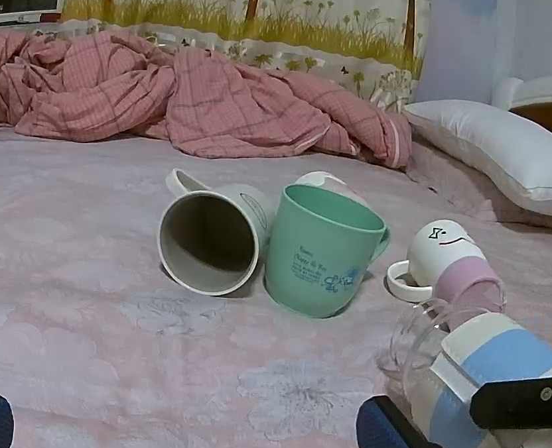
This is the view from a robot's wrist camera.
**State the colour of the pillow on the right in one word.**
White

**I'm trying to figure out how much farther back the crumpled pink quilt seen at column 131, row 101 is than the green cup seen at column 317, row 254. Any idea?**
Around 0.578 meters, I think.

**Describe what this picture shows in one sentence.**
Several cups and mugs, some lying on their sides, are on a bed with a crumpled pink quilt and a white pillow behind them, and part of a gripper is visible at the edge.

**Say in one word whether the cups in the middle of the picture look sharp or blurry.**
Sharp

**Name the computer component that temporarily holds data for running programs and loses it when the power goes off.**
RAM (random-access memory)

